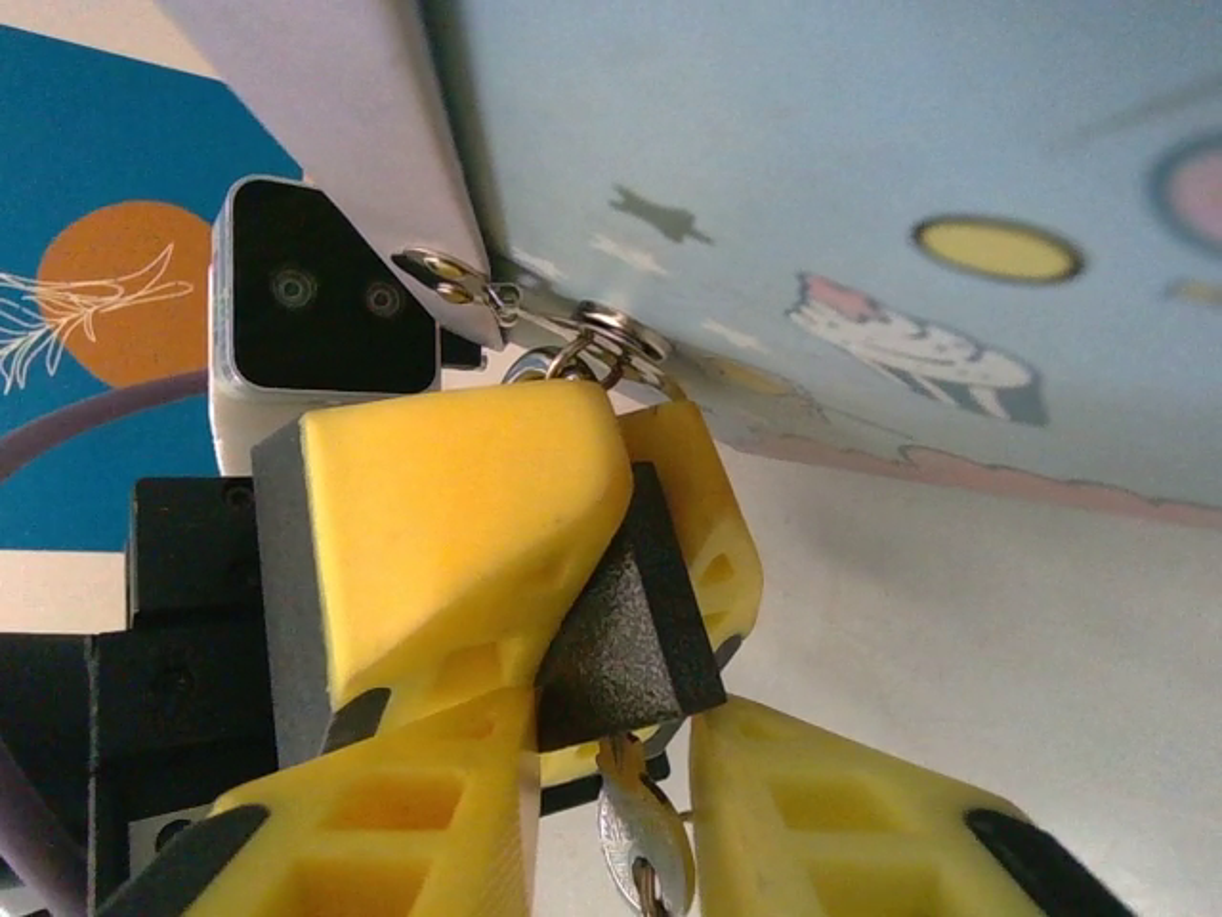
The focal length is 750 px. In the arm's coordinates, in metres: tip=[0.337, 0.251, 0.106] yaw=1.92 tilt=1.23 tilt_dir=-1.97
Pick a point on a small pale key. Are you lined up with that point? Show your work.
Small pale key: pixel (644, 841)
Going straight down, the gripper lands at: (1088, 700)
Offset right in the picture ≈ -0.005 m
Offset up in the picture ≈ -0.015 m
Picture right, in the arm's axes = (cos(yaw), sin(yaw)) = (cos(1.92), sin(1.92)) = (-0.342, 0.940)
Picture up, in the arm's axes = (-sin(yaw), cos(yaw)) = (-0.940, -0.342)
Move = offset right * picture right + offset up * picture up = -0.005 * (-0.342, 0.940) + (-0.015) * (-0.940, -0.342) = (0.016, 0.000) m
Target = tip + move = (0.337, 0.251) + (0.016, 0.000) = (0.353, 0.251) m
Length of the move = sqrt(0.016^2 + 0.000^2) = 0.016 m
Lined up (within 0.02 m)? 0.016 < 0.02, so yes
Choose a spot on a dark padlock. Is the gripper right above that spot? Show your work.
Dark padlock: pixel (650, 633)
Going straight down, the gripper lands at: (1088, 700)
Offset right in the picture ≈ 0.022 m (as if seen from straight overhead; perspective puts the point's pixel left of the landing spot)
Offset up in the picture ≈ 0.012 m
Picture right, in the arm's axes = (cos(yaw), sin(yaw)) = (cos(1.92), sin(1.92)) = (-0.342, 0.940)
Picture up, in the arm's axes = (-sin(yaw), cos(yaw)) = (-0.940, -0.342)
Move = offset right * picture right + offset up * picture up = 0.022 * (-0.342, 0.940) + 0.012 * (-0.940, -0.342) = (-0.019, 0.017) m
Target = tip + move = (0.337, 0.251) + (-0.019, 0.017) = (0.318, 0.268) m
Length of the move = sqrt((-0.019)^2 + 0.017^2) = 0.025 m
Lined up (within 0.02 m)? 0.025 >= 0.02, so no
